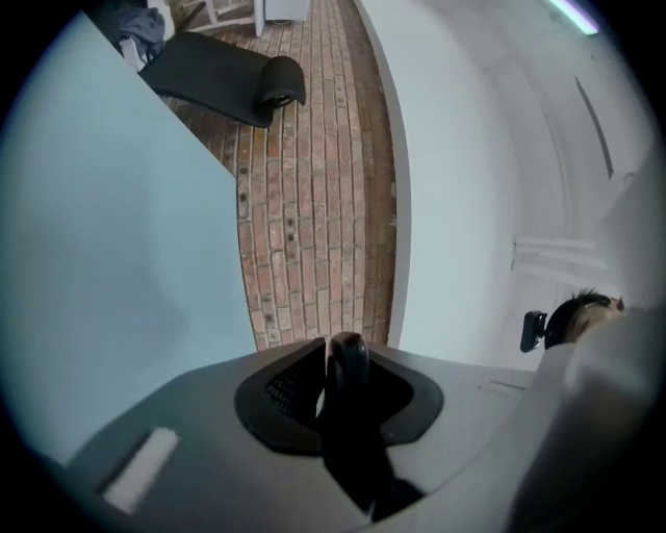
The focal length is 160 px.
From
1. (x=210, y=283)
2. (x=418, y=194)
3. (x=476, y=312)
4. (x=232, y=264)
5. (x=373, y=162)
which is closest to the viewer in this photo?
(x=210, y=283)

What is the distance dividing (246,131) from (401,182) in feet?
2.254

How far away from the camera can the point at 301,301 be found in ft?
2.199

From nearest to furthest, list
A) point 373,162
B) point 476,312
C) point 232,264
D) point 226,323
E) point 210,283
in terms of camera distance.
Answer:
point 210,283 → point 226,323 → point 232,264 → point 373,162 → point 476,312

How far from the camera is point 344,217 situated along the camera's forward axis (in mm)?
653

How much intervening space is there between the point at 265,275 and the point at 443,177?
90.2cm

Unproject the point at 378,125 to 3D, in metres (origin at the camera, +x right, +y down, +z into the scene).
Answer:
(0.226, -0.688, 0.606)

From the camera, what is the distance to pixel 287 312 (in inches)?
26.13

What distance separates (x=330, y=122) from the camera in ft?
1.826

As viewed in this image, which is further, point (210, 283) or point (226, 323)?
point (226, 323)

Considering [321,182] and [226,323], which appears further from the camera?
[321,182]

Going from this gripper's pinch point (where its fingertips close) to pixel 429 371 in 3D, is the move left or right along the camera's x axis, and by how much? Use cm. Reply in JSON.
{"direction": "right", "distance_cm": 3.8}

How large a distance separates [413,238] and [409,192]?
0.192 meters

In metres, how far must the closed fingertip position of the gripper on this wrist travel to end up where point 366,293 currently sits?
0.662

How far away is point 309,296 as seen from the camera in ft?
2.216

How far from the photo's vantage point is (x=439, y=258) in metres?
0.650

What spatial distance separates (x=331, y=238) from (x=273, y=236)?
237 millimetres

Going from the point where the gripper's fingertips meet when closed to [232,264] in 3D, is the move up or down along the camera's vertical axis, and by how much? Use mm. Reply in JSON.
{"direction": "up", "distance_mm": 55}

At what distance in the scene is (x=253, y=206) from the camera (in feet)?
1.809

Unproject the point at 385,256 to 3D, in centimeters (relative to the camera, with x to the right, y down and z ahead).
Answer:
(25.7, -4.2, 73.6)

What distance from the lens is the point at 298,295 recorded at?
661mm

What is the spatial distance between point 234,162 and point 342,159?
445 mm

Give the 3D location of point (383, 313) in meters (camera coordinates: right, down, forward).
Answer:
(0.274, 0.260, 0.799)

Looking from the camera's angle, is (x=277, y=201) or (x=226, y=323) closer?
(x=226, y=323)

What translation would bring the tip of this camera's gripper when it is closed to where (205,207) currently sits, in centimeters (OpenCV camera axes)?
(-33.2, -20.1, 21.6)

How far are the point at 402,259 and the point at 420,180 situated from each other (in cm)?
34.8

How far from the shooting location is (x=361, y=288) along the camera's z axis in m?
0.736
